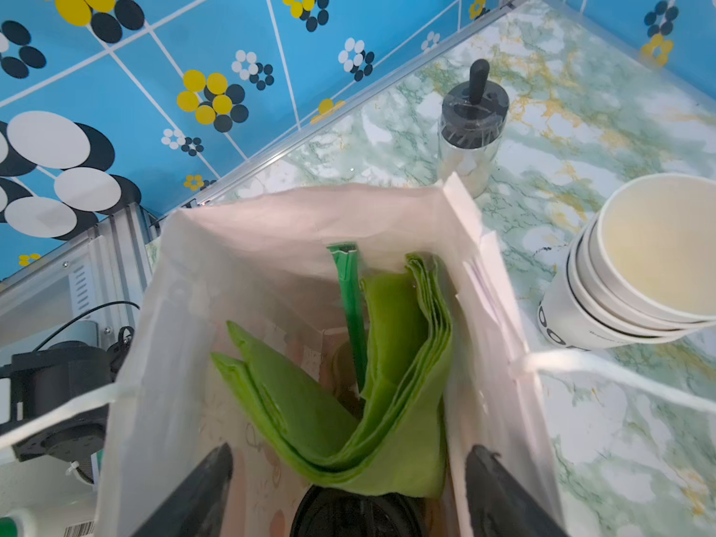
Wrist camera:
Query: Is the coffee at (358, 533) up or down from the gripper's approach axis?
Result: down
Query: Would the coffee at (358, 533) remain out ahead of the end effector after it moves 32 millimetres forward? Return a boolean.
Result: true
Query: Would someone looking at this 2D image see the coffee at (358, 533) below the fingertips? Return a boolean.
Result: true
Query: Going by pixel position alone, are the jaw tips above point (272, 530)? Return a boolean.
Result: true
